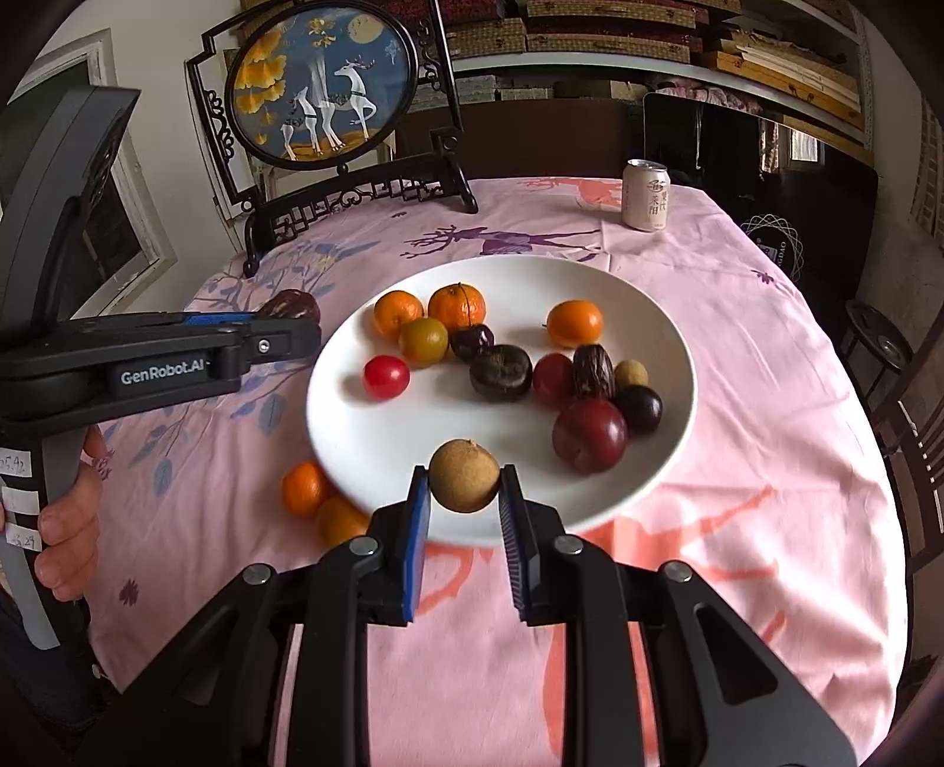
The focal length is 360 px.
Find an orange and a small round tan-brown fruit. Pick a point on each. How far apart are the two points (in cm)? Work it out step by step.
Orange: at (457, 304), depth ≈ 26.5 cm
Small round tan-brown fruit: at (464, 469), depth ≈ 11.2 cm
Offset across the image ≈ 8.6 cm
Depth offset = 26.5 − 11.2 = 15.3 cm
Total distance = √(offset across the image² + depth offset²) = √(8.6² + 15.3²) = 17.6 cm
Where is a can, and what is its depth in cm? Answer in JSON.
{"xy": [647, 182], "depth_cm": 35.9}
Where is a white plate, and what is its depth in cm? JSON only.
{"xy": [369, 446], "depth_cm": 22.2}
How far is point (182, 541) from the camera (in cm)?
18.8
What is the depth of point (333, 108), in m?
0.409
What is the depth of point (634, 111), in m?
0.776
